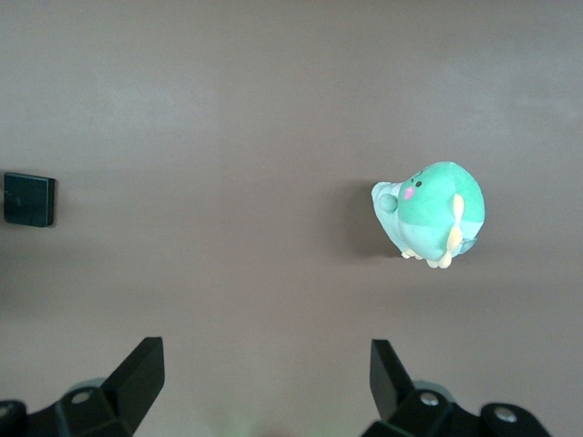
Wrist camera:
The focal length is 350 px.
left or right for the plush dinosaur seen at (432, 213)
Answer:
Right
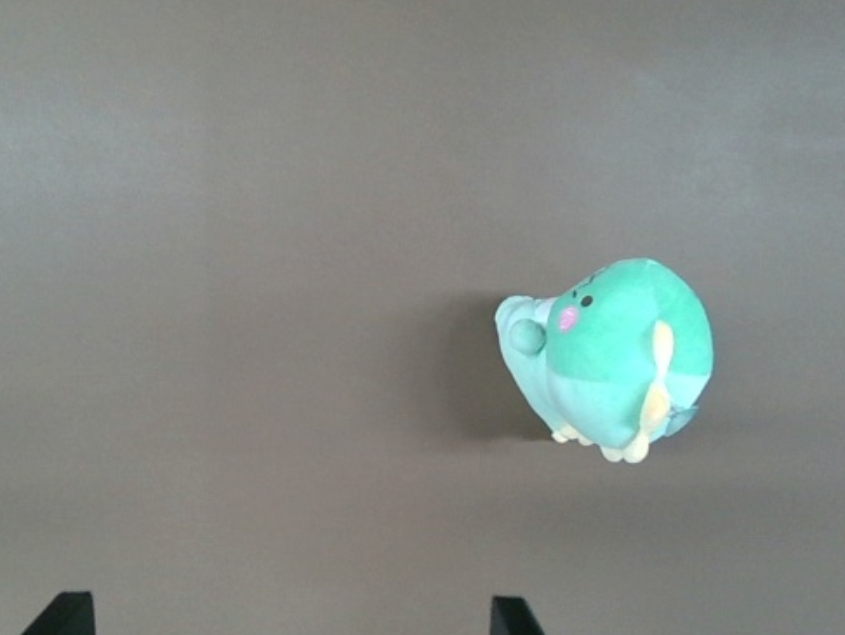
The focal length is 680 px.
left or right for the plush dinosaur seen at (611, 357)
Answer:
Right
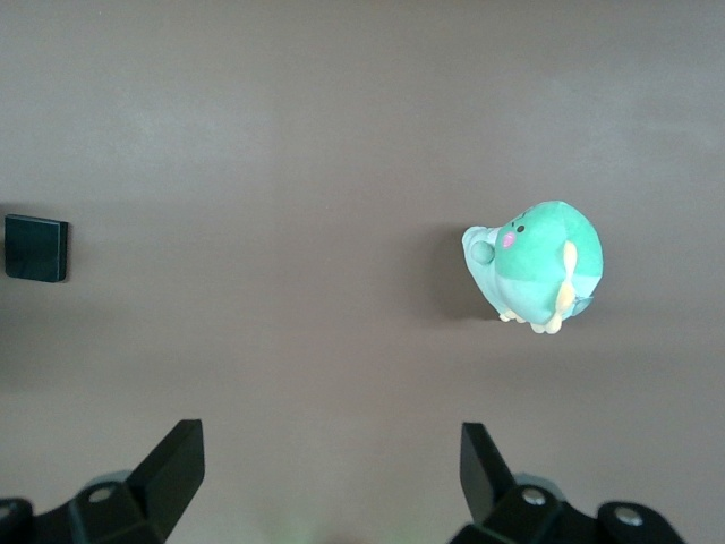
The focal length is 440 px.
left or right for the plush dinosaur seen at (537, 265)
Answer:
Right
